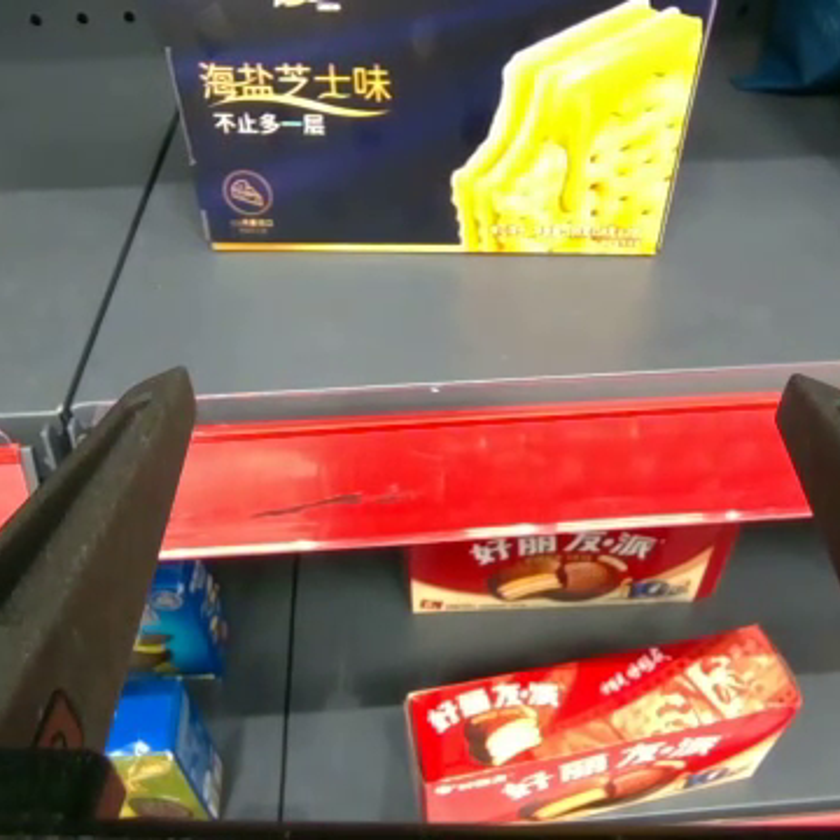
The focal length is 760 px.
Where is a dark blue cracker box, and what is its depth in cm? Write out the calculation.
Location: (442, 117)
Endpoints: (183, 128), (687, 128)
Size in the image = 687 - 183 = 504 px
True size ≈ 17.2 cm
Depth = focal length * true size / size in the image = 760 * 17.2 / 504 = 25.9 cm
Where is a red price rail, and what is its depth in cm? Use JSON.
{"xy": [467, 467], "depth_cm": 24.1}
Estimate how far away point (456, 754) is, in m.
0.470
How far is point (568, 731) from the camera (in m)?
0.482
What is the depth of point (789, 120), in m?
0.382
